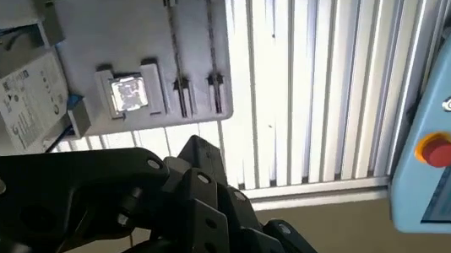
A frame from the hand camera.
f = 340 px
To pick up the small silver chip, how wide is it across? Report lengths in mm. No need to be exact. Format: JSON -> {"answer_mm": 33}
